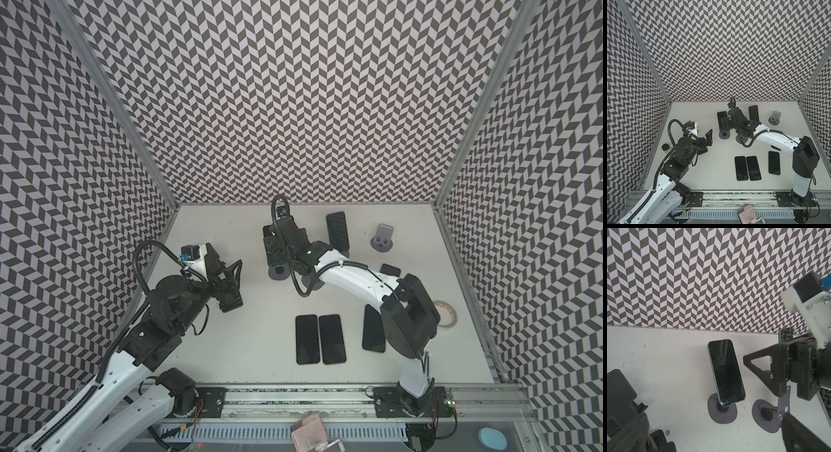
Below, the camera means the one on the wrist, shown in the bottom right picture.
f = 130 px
Q1. how far left or right do the fingers have to go to be in line with the empty stand at 765,416
Use mm. A rough figure will do.
A1. 154 right

Q2. After a 300 mm push forward along its pointing axis, is the end effector still shy of the empty stand at 765,416? True or false?
A2. False.

